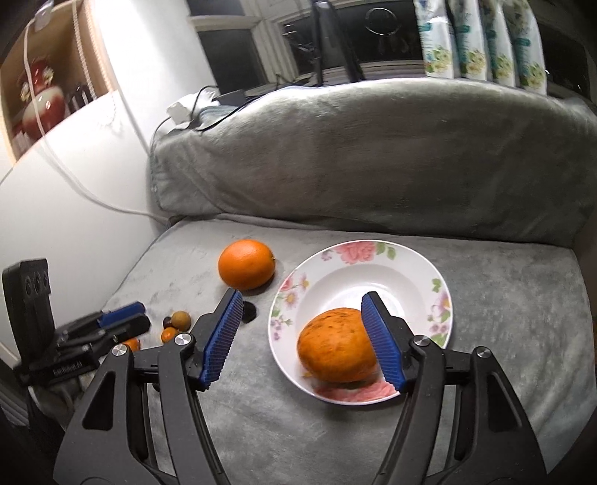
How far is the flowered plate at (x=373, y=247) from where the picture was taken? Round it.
10 inches
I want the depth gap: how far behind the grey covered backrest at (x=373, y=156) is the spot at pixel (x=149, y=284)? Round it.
5 inches
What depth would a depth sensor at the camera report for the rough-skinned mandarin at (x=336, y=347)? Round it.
6 inches
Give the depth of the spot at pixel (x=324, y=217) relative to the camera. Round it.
13 inches
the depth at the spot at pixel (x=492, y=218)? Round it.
9 inches
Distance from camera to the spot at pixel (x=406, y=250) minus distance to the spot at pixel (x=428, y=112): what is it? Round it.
2 inches
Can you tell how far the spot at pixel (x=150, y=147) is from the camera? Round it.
17 inches
